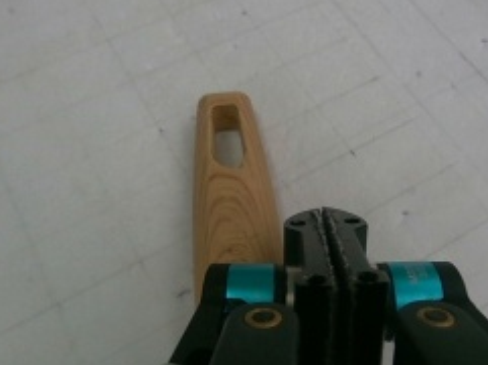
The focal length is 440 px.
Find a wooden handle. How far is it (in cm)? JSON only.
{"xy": [237, 224], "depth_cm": 10.1}
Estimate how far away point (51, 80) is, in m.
0.146
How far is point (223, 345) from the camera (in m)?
0.061
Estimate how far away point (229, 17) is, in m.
0.157
